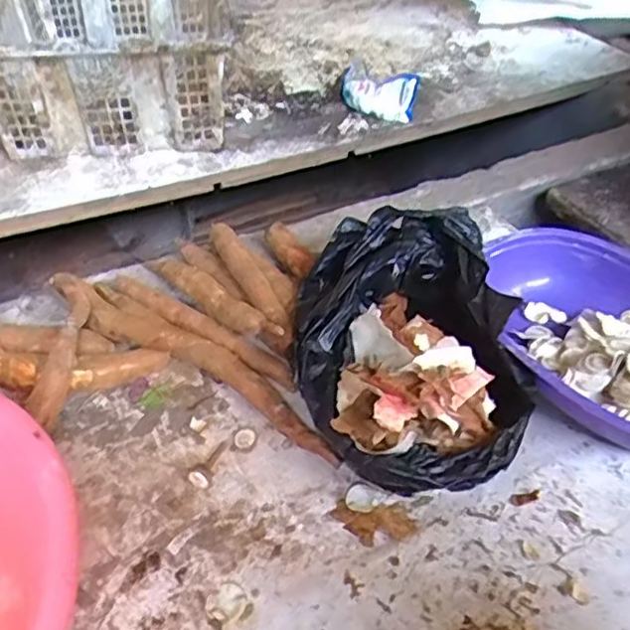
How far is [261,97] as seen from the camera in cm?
106.9

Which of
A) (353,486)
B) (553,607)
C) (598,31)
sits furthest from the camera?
(598,31)

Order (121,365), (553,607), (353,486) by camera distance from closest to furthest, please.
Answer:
(553,607), (353,486), (121,365)

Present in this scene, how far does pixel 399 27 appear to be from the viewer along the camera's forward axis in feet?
4.37

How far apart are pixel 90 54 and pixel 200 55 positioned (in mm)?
134

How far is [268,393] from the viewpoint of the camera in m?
0.63

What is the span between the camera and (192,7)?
119.4 cm

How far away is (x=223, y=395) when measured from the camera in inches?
26.00

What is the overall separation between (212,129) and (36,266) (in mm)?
800

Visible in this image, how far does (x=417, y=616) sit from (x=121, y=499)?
10.60 inches

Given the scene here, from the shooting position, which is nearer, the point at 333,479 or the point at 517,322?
the point at 333,479

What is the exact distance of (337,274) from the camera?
2.204 ft

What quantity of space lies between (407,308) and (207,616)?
376 millimetres

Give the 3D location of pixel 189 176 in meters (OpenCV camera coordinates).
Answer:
(-0.168, -0.186, 0.875)

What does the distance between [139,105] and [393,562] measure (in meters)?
0.67

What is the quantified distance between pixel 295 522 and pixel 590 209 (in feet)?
1.89

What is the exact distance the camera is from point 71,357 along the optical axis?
63.3cm

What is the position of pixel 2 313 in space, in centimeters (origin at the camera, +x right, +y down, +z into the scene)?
(-35.6, -0.2, 74.3)

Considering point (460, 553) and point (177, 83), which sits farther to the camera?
point (177, 83)

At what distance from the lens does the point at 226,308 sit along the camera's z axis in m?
0.69

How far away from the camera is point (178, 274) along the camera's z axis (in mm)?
736

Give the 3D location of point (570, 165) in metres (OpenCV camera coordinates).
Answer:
(0.369, -0.216, 0.942)
